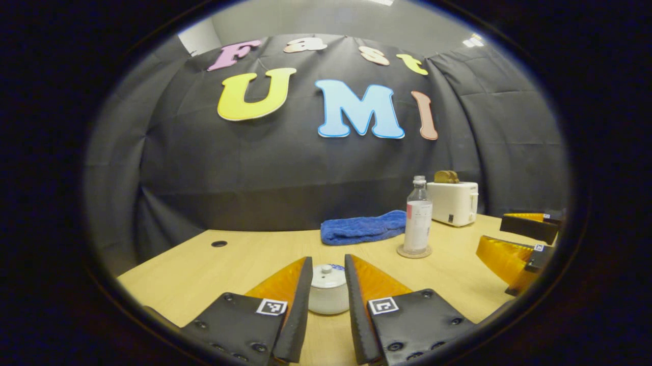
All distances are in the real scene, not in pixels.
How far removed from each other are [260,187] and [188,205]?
37.8cm

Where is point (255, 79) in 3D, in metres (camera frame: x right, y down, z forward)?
(-0.328, -0.575, 0.554)

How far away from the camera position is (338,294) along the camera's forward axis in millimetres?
165

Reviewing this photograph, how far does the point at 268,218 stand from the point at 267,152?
28.2 centimetres

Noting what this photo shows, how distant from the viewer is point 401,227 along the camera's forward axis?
0.487 metres

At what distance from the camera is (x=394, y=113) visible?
59.3 cm

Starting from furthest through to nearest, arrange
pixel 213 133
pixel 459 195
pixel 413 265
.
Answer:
1. pixel 213 133
2. pixel 459 195
3. pixel 413 265

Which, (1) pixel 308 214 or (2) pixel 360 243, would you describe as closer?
(2) pixel 360 243

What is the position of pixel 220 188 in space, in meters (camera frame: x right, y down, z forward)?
(-0.419, 0.005, 0.554)

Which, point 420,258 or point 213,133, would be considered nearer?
point 420,258

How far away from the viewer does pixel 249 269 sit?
0.989 ft

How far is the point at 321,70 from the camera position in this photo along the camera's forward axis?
574 mm

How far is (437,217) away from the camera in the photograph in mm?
529

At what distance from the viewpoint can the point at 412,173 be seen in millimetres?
611

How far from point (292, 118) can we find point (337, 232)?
1.621 feet

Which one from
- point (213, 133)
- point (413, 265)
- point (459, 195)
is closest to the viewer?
point (413, 265)

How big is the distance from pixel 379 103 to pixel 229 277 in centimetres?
83.5

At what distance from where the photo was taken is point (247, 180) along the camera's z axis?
0.567 metres

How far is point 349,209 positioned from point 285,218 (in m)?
0.245

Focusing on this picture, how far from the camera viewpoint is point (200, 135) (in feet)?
1.699

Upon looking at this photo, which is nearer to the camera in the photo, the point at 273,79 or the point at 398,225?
the point at 398,225

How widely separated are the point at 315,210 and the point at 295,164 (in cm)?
20.4

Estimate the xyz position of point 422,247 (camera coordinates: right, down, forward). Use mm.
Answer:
(232, 166, 319)
